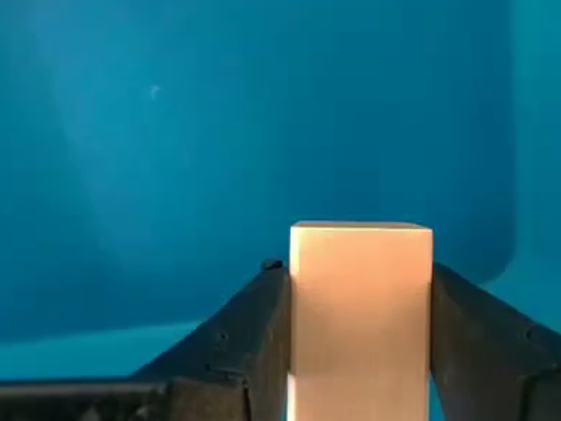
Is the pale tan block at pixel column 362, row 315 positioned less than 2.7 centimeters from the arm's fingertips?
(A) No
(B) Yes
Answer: B
